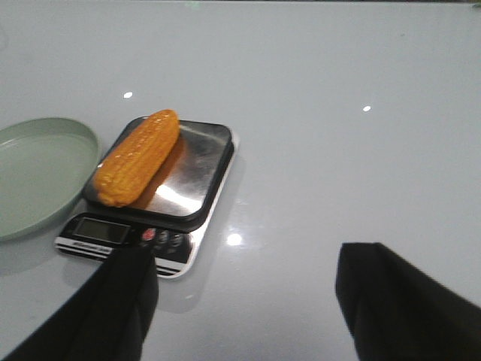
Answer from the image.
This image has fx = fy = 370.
In this image, the depth of the corn is roughly 0.356 m.
The depth of the plate is 0.484 m.
The true width of the corn is 0.045 m.
